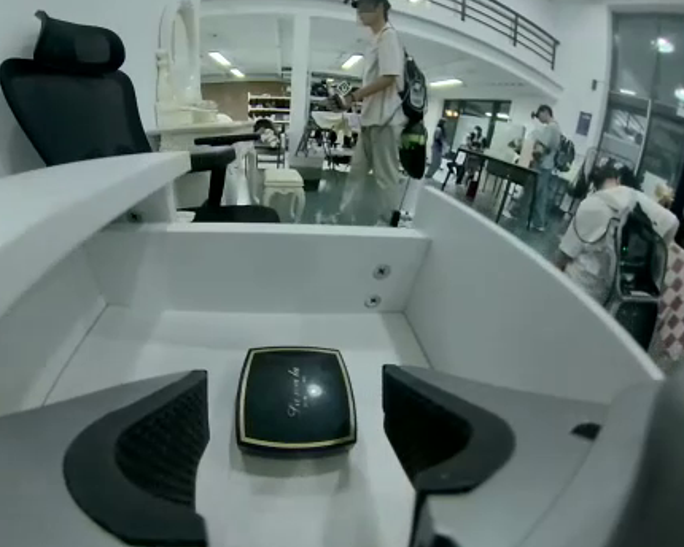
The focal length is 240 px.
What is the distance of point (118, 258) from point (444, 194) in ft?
0.88

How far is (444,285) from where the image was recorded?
17.4 centimetres

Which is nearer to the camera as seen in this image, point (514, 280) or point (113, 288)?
point (514, 280)

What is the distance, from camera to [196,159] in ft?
0.86

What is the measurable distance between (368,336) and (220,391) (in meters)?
0.12

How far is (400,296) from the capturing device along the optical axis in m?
0.22

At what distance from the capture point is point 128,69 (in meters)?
0.54

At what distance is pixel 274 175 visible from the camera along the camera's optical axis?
1520 mm

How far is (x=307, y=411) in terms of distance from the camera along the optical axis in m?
0.12

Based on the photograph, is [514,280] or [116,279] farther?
[116,279]

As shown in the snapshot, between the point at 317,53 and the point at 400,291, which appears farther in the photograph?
the point at 317,53

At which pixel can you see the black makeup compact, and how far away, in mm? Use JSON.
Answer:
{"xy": [296, 401], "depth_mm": 125}

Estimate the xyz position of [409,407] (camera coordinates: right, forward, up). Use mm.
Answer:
(22, 71, -42)

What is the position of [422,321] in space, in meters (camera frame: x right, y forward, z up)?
(0.068, 0.200, -0.041)

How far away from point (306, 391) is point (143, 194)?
0.14 m

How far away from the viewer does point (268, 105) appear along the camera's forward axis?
11.750ft

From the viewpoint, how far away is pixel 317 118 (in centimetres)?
281.5

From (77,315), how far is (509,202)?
460.5cm
